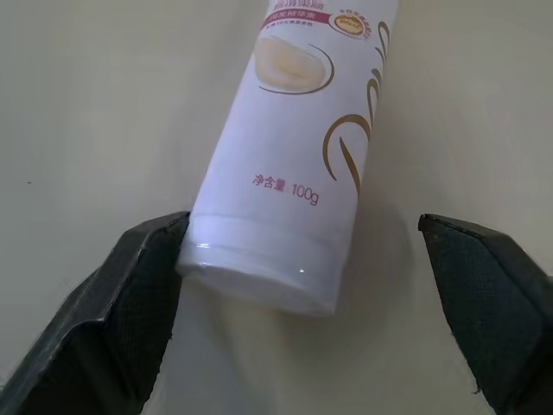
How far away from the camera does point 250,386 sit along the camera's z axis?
3.65 inches

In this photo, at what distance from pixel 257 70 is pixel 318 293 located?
66mm

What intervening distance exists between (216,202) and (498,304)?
0.213 ft

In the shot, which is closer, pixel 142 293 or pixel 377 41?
pixel 142 293

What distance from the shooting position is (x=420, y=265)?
10.3 centimetres

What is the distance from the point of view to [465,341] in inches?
3.02

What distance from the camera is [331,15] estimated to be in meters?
0.105

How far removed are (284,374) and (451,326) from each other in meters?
0.045

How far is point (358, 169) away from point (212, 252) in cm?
4.3

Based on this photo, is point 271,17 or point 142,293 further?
point 271,17

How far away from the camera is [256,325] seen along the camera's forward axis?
0.326ft

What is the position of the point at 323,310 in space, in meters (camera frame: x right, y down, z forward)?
(0.012, 0.025, 0.081)

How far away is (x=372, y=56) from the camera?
0.107 m

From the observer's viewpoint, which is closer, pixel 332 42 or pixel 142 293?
pixel 142 293

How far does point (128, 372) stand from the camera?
6.3 centimetres

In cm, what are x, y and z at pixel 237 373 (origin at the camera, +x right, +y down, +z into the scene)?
(-1.0, 4.6, 9.4)

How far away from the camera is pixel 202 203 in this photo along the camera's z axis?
85 millimetres

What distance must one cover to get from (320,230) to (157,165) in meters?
0.068

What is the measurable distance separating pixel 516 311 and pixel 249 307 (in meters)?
0.066

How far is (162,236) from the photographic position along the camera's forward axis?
78 millimetres

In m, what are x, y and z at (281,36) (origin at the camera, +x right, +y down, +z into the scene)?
(0.003, -0.051, 0.103)
